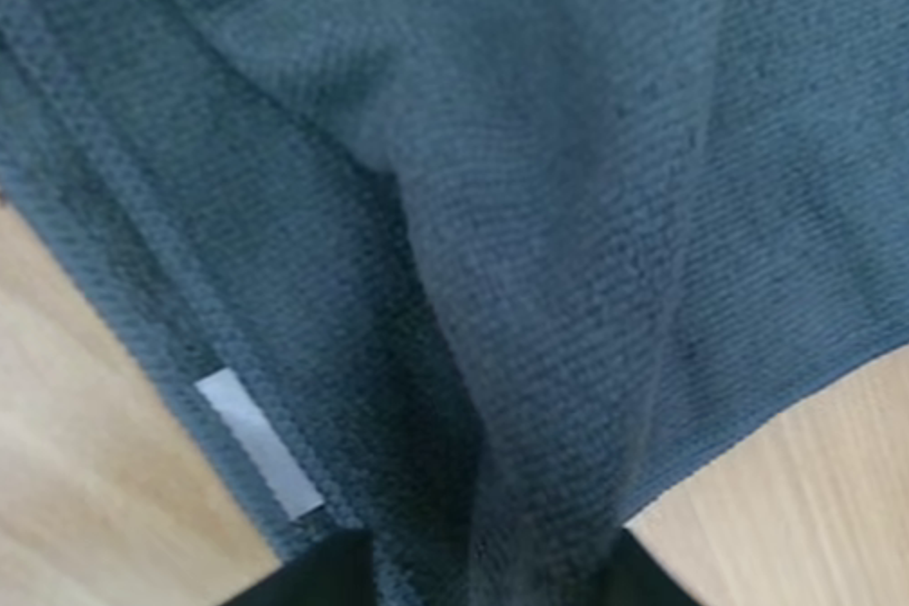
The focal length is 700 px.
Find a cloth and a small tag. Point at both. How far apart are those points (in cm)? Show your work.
Cloth: at (520, 222), depth ≈ 9.4 cm
Small tag: at (224, 392), depth ≈ 12.5 cm
Offset in the image plane ≈ 5.9 cm
Depth offset = 12.5 - 9.4 = 3.1 cm
Distance = √(offset in the image plane² + depth offset²) = √(5.9² + 3.1²) = 6.7 cm
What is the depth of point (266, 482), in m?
0.13
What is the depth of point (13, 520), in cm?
11.8
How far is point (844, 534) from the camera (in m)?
0.19
